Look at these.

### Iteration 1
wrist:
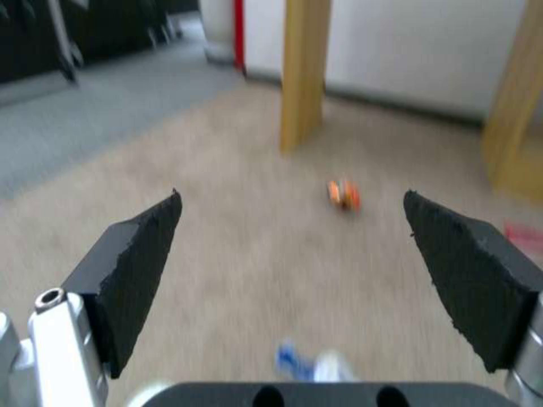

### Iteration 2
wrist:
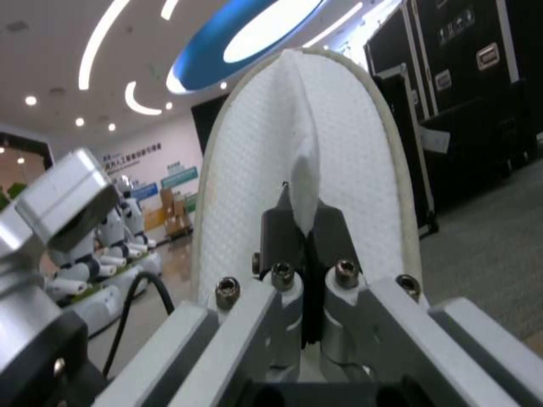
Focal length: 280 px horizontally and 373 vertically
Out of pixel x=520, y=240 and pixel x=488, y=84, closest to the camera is pixel x=520, y=240.
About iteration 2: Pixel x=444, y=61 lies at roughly 2.212 metres from the camera.
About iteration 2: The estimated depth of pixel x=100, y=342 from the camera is 2.159 metres.
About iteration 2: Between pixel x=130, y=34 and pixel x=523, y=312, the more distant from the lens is pixel x=130, y=34.
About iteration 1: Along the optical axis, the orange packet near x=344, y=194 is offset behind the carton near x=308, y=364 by 0.278 metres.
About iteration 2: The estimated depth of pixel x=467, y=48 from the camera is 2.004 metres.
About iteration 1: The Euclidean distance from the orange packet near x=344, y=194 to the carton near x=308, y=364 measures 0.369 metres.
